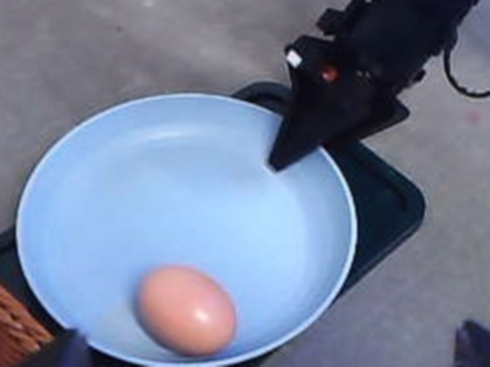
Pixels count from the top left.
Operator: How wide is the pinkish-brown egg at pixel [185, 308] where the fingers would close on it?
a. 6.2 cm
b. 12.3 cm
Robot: a
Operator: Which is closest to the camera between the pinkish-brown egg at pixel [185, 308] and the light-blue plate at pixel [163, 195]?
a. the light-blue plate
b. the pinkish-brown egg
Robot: b
